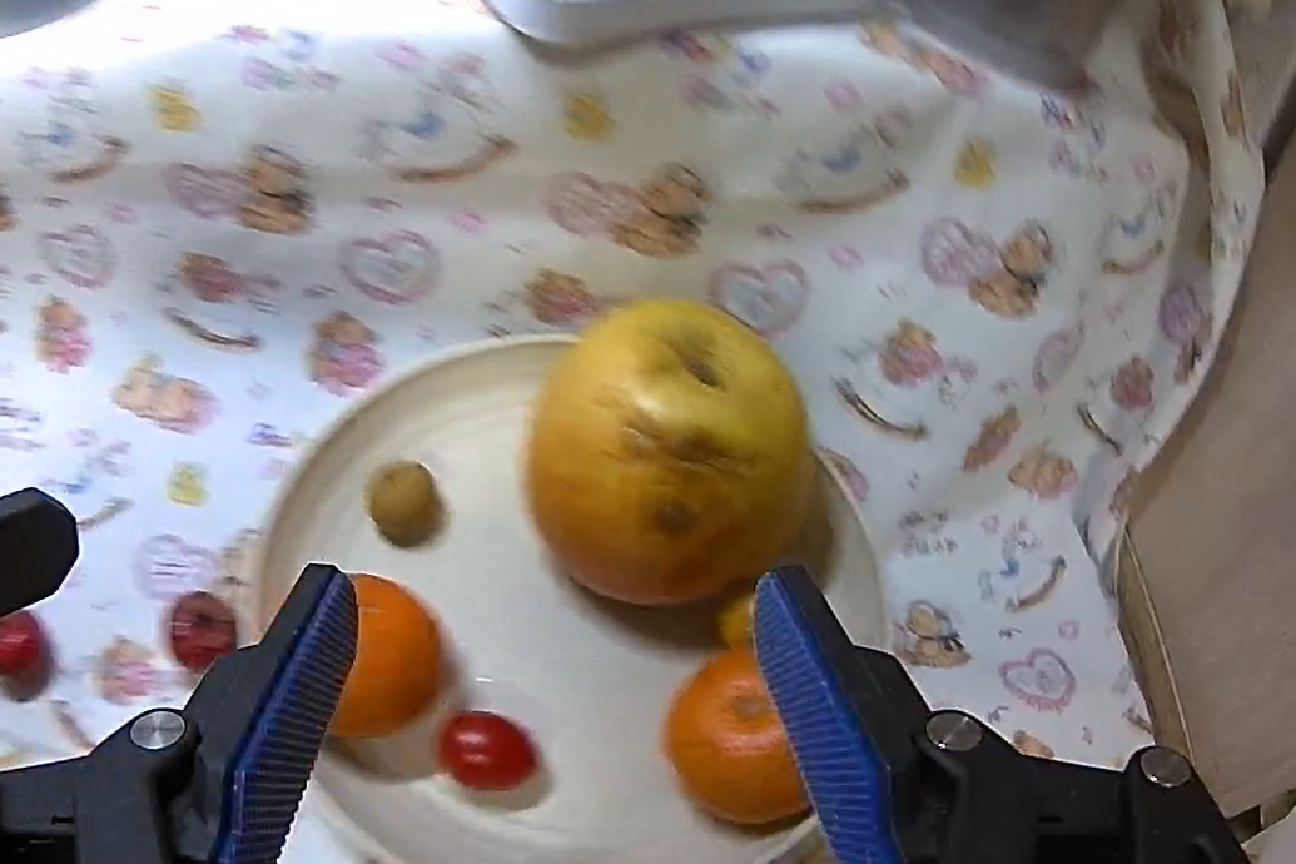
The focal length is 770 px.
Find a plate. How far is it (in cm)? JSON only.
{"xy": [602, 835], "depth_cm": 18.7}
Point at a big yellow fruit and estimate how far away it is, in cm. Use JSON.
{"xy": [671, 462], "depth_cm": 19.1}
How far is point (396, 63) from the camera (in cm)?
20.7
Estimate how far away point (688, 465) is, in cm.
19.1
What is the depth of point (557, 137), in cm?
22.6
